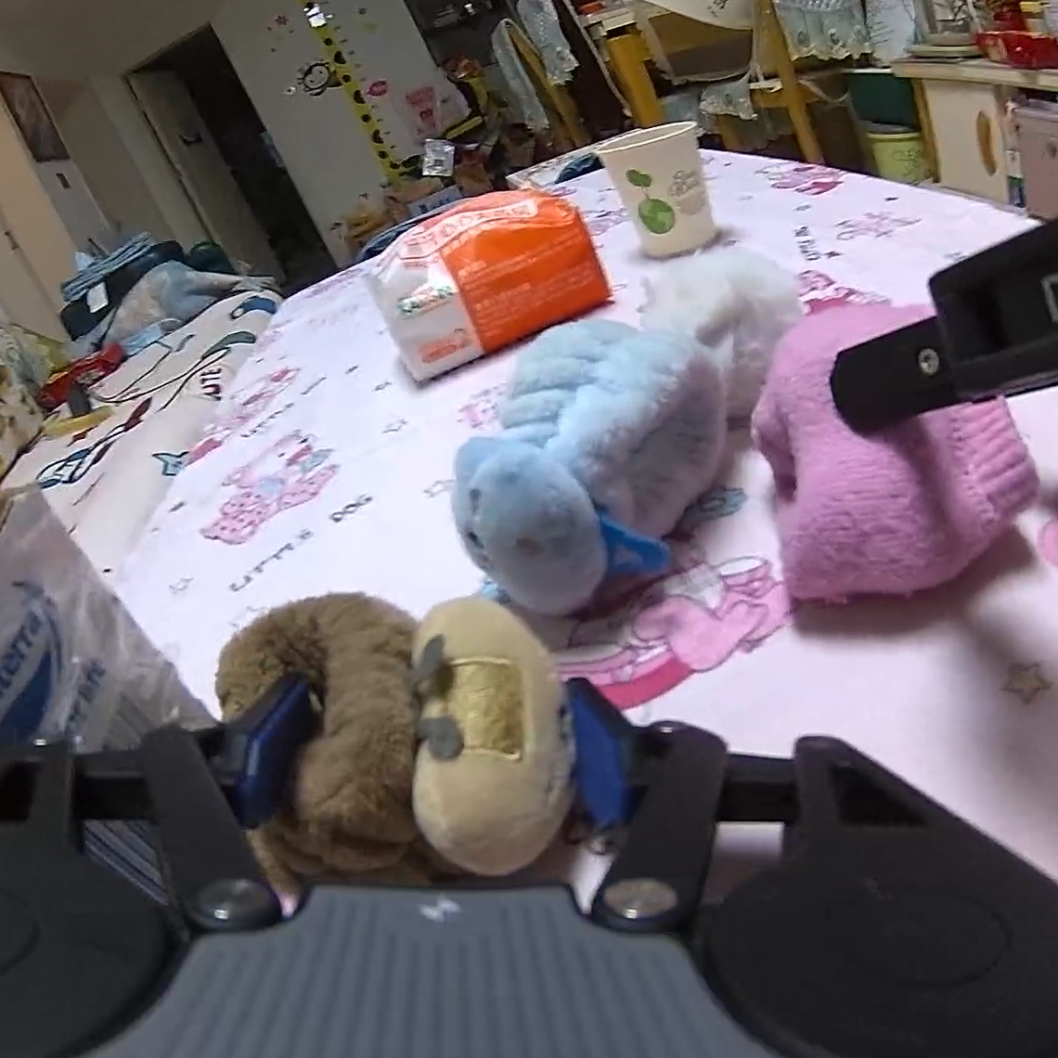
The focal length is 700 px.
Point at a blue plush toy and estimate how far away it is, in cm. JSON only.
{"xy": [609, 445], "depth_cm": 15.3}
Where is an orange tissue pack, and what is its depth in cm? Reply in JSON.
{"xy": [496, 269], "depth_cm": 33.0}
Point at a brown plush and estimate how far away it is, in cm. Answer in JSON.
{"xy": [346, 822], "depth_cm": 10.4}
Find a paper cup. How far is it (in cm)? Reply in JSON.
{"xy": [655, 169], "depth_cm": 34.4}
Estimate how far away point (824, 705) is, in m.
0.122
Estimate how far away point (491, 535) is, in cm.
15.8
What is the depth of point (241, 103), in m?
3.681
